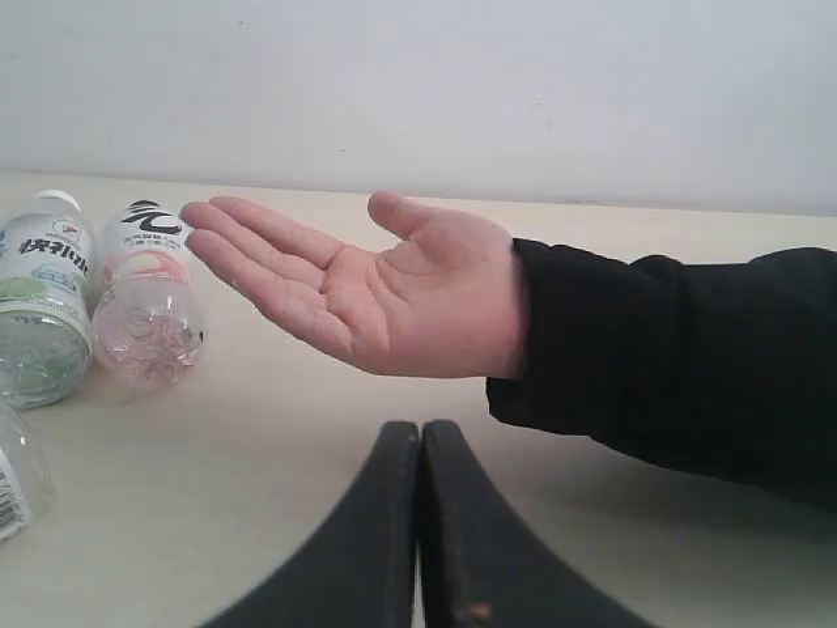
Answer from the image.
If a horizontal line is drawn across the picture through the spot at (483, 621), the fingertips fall above it.
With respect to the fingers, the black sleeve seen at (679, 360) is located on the right.
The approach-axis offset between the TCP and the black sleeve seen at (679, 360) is 12.7 cm.
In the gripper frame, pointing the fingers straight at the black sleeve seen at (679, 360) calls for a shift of 10.3 cm to the right and 4.2 cm down.
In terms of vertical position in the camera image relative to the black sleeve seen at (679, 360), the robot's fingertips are further down.
